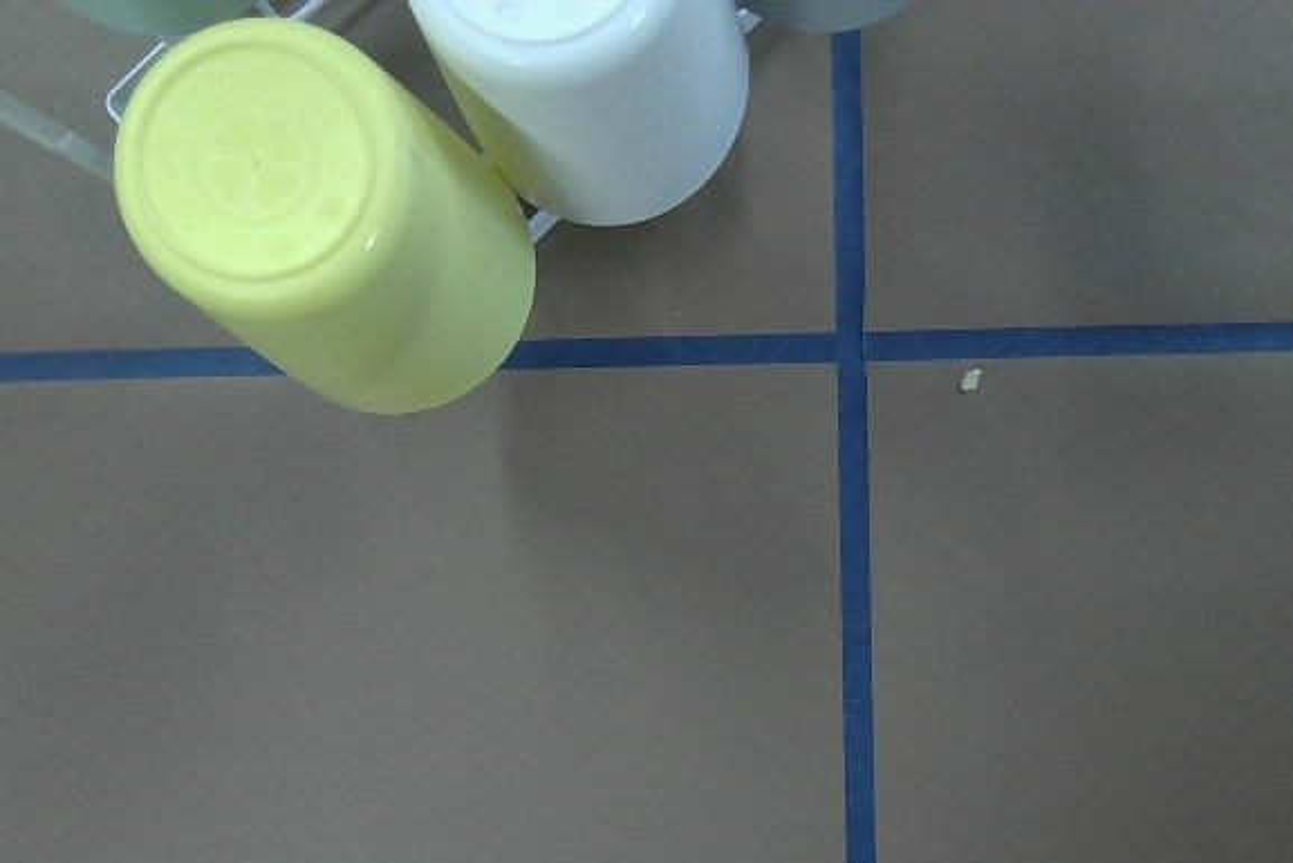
Is the yellow cup at (296, 196) small enough across to fit a 11 cm opening?
yes
Need to know how long the yellow cup at (296, 196) is before moving on. Use a full sentence.
Taking its longest dimension, the yellow cup at (296, 196) measures about 9.5 cm.
